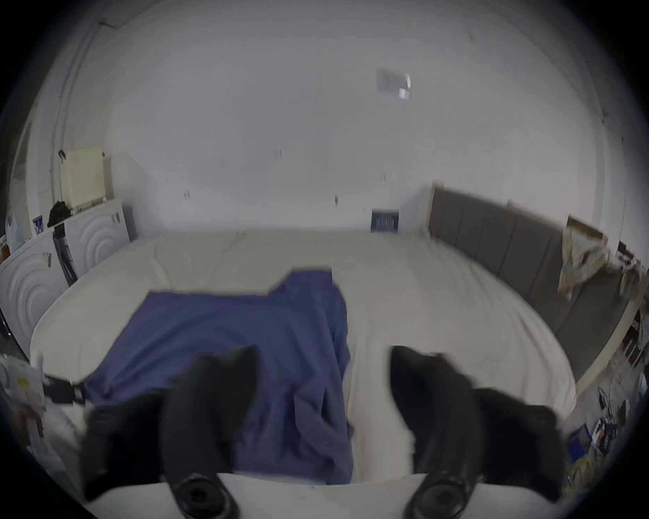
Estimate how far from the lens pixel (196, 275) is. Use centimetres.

61.7 centimeters

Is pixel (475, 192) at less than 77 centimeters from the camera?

no

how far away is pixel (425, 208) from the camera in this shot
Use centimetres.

116.9 centimeters

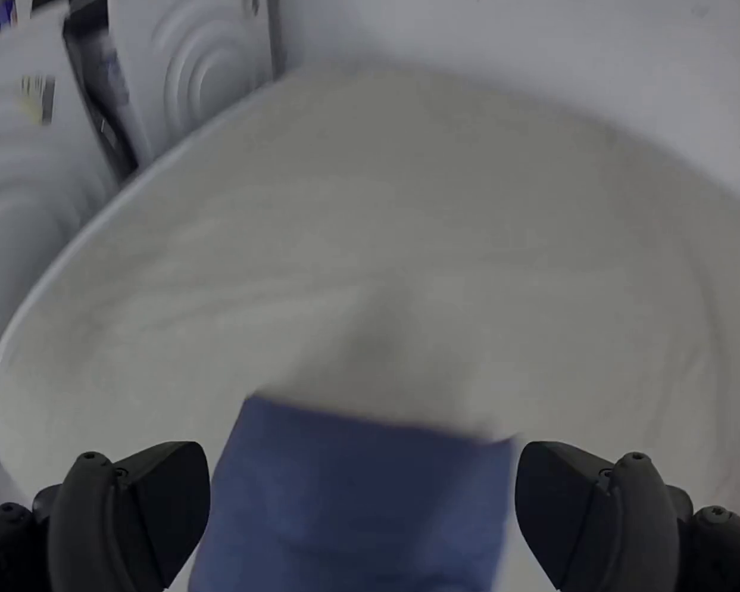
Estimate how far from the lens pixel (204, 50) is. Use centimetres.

64.3 centimeters

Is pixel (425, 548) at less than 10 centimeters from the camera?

no

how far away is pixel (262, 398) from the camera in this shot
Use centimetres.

28.1 centimeters

